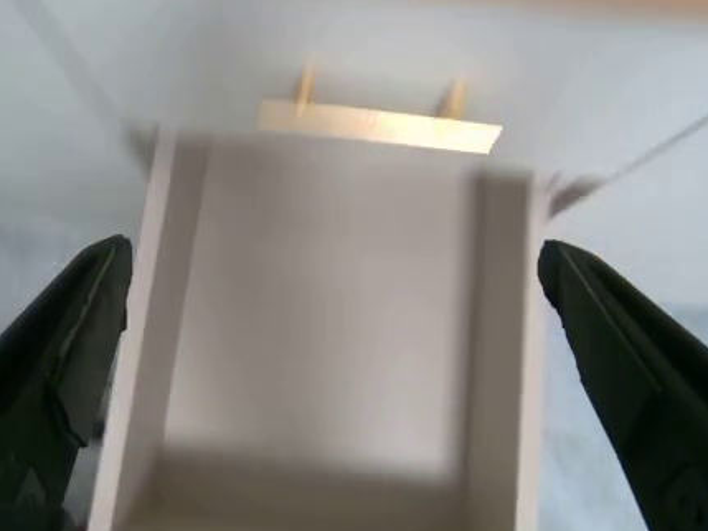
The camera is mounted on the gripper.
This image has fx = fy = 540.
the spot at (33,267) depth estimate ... 90 centimetres
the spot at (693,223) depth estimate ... 58 centimetres
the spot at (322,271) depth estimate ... 60 centimetres
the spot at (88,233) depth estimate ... 75 centimetres
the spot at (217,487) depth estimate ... 56 centimetres
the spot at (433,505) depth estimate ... 58 centimetres
